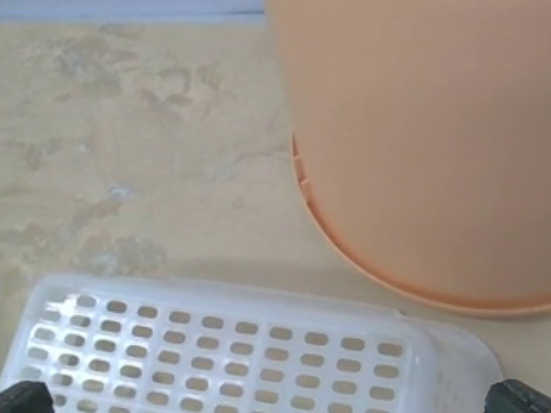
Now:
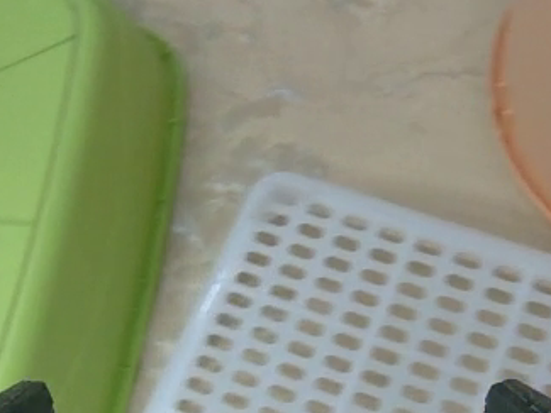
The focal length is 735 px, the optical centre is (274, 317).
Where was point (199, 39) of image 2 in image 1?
[42, 155]
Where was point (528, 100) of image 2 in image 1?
[311, 171]
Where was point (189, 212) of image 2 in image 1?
hidden
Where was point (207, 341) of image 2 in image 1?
out of view
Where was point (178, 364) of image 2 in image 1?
out of view
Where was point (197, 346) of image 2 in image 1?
out of view
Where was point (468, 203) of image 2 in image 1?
[291, 266]
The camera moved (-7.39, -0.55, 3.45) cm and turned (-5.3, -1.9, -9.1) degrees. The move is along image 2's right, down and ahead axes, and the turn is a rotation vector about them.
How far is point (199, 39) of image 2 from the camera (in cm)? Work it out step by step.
In image 1: (42, 155)
Lens distortion: small
Without the rotation = (42, 155) rotated by (5.3, 1.9, 9.1) degrees = (97, 50)
Parallax in x = 97 - 199 = -102 px
Pixels from centre = 97 - 274 = -177 px
Depth = (focal length * move right - pixels from centre * move ahead) / parallax = (735 * (-7.39) - (-177) * 3.45) / (-102) = (-5431.65 - (-610.65)) / (-102) = -4821 / (-102) = 47.3 cm
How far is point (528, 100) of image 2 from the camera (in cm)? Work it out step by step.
In image 1: (311, 171)
Lens distortion: small
Without the rotation = (311, 171) rotated by (5.3, 1.9, 9.1) degrees = (365, 109)
Parallax in x = 365 - 528 = -163 px
Pixels from centre = 365 - 274 = 91 px
Depth = (focal length * move right - pixels from centre * move ahead) / parallax = (735 * (-7.39) - 91 * 3.45) / (-163) = (-5431.65 - 313.95) / (-163) = -5745.6 / (-163) = 35.2 cm
